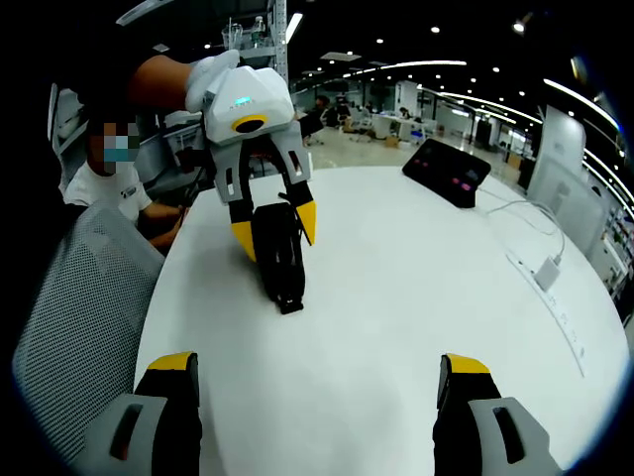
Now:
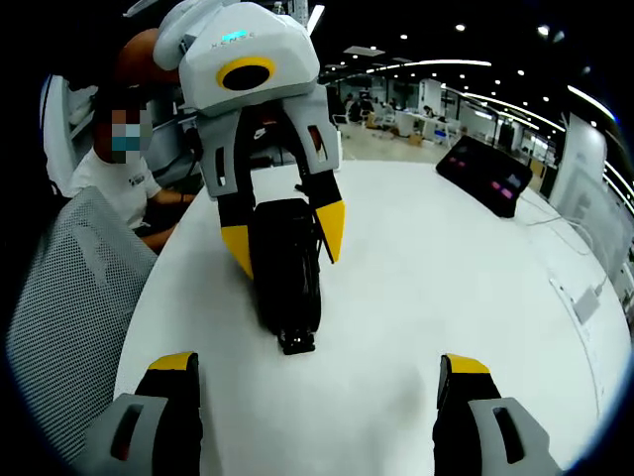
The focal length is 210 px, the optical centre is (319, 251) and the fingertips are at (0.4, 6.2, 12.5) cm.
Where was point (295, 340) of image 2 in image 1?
[289, 302]
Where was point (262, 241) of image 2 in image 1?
[260, 232]
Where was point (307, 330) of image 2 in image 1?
[297, 294]
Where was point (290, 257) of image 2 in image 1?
[282, 238]
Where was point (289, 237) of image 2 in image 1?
[280, 228]
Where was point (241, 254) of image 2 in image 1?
[246, 242]
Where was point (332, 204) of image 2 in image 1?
[307, 204]
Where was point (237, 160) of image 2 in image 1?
[241, 176]
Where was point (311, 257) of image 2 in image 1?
[295, 240]
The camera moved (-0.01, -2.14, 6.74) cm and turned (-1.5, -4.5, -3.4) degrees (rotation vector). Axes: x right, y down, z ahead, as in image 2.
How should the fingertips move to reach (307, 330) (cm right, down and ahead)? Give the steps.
Same point in image 1: (297, 294)
Lens distortion: too large to triangulate
Depth ≈ 15.2 cm
Right of the camera ≈ -1.0 cm
Down from the camera ≈ 6.0 cm
Offset = (right, down, depth) - fingertips = (-1.0, 6.0, 15.2) - (0.4, 6.2, 12.5) = (-1.4, -0.2, 2.7) cm
Between the fingers? no
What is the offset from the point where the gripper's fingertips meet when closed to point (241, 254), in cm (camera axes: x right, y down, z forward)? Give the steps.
Same point in image 1: (246, 242)
Lens distortion: small
Corrected for the turn = (246, 242) rotated by (1.5, 4.5, 3.4) degrees = (265, 233)
Parallax in x = 265 - 241 = 24 px
Pixels from centre = 265 - 319 = -54 px
Depth = (focal length * move right - pixels from centre * move ahead) / parallax = (210 * (-0.01) - (-54) * 6.74) / 24 = (-2.1 - (-363.96)) / 24 = 361.86 / 24 = 15.1 cm
Right of the camera ≈ -5.9 cm
Down from the camera ≈ 0.2 cm
Offset = (right, down, depth) - fingertips = (-5.9, 0.2, 15.1) - (0.4, 6.2, 12.5) = (-6.3, -6.0, 2.6) cm
Between the fingers? no
